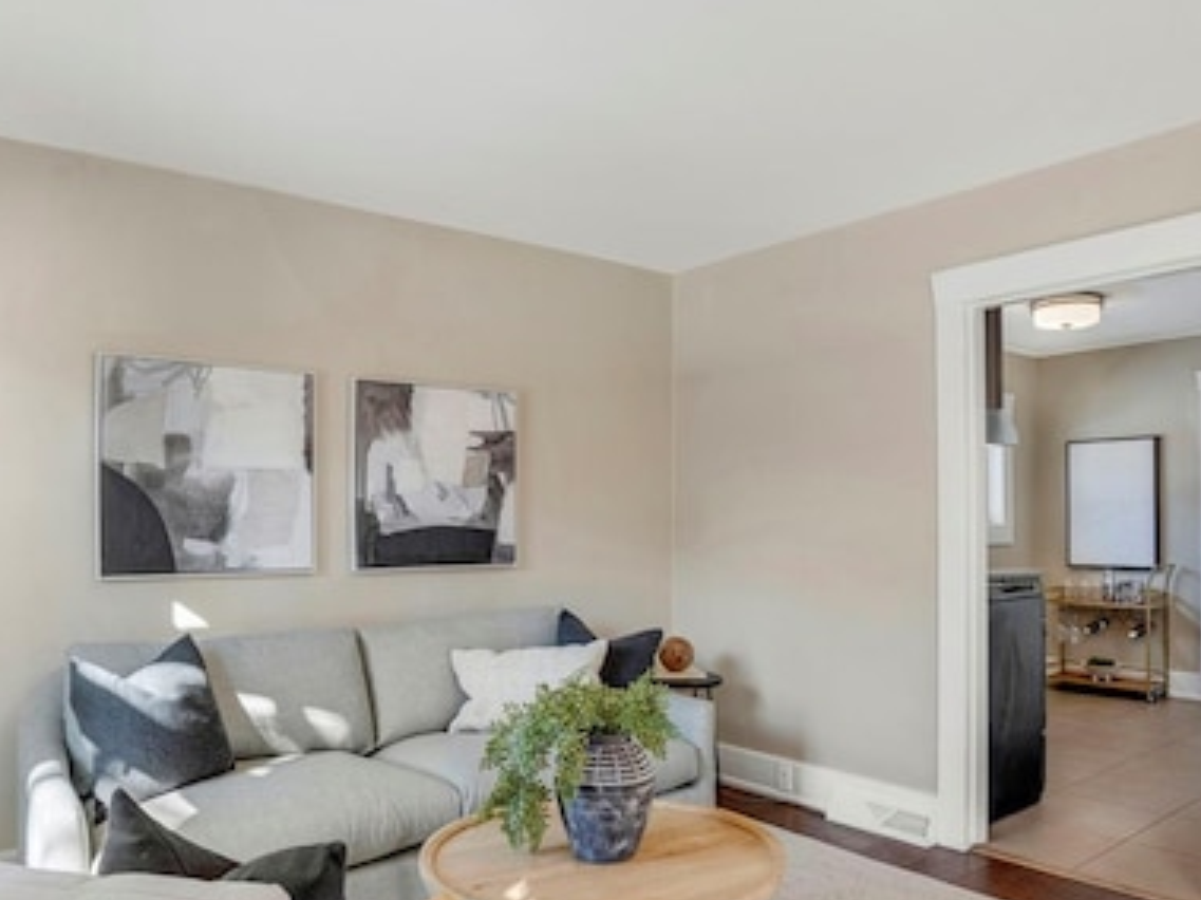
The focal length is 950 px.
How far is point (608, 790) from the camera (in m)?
2.158
